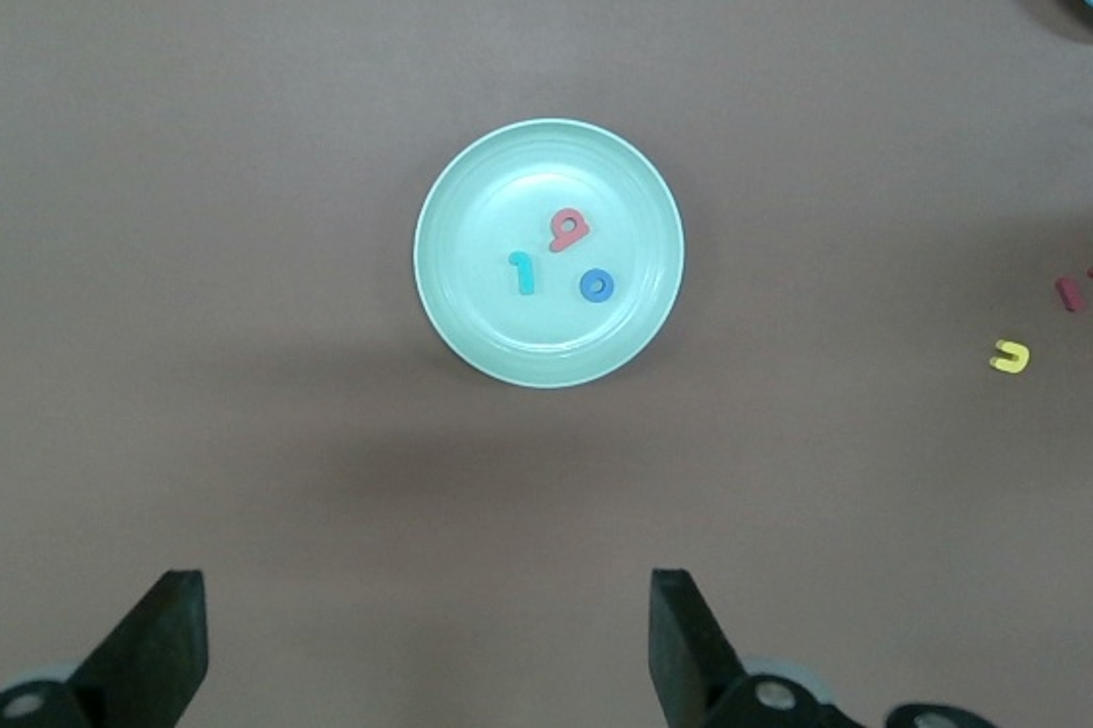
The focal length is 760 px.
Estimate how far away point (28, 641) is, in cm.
61.6
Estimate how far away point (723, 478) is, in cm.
60.5
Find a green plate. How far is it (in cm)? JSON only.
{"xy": [542, 301], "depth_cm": 57.4}
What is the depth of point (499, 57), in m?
0.552
